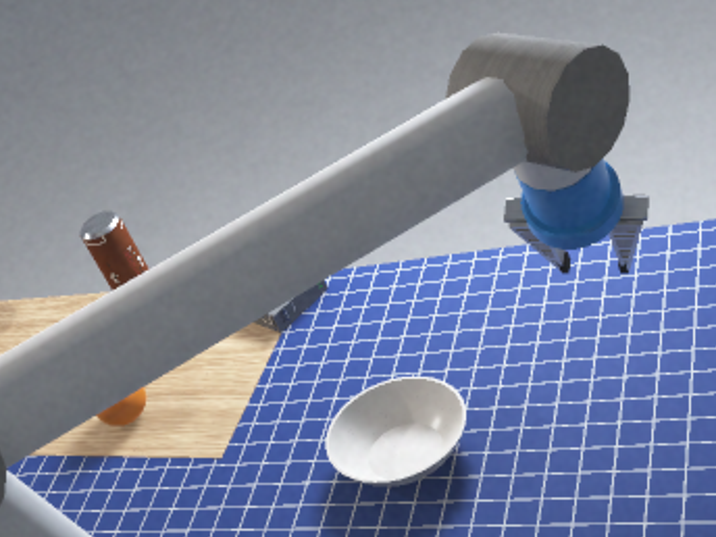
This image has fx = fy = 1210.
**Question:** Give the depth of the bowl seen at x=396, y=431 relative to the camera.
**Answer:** 118.2 cm

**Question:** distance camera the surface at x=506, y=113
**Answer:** 79.3 cm

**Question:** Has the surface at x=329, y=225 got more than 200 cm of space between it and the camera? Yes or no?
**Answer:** no

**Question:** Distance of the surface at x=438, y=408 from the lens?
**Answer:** 117.1 cm

